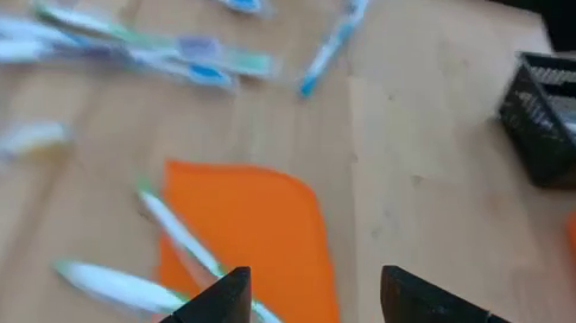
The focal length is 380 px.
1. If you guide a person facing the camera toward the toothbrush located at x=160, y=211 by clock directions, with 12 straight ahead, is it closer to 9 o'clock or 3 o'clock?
3 o'clock
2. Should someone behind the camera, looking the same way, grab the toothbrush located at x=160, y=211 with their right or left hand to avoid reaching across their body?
left
